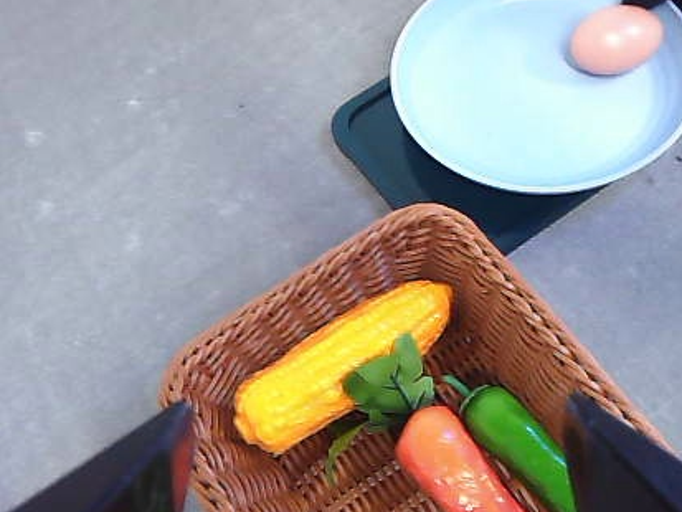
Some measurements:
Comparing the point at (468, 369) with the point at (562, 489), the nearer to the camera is the point at (562, 489).
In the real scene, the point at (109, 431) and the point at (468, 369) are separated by nine inches, point to point.
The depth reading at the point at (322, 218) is twenty inches.
